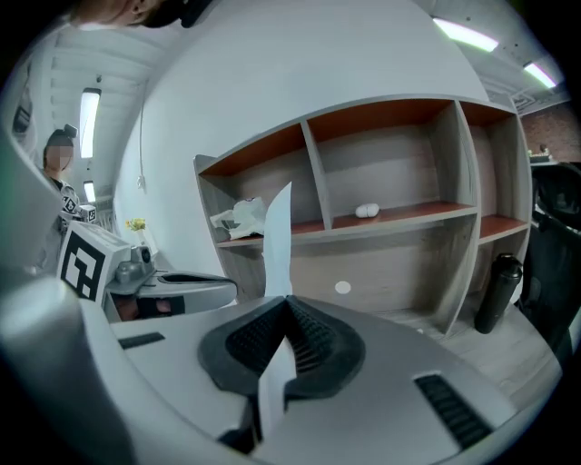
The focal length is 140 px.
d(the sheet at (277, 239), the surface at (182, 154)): 710mm.
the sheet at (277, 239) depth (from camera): 132mm.
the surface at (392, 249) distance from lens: 316mm.
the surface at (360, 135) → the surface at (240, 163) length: 320mm.
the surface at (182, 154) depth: 494mm.
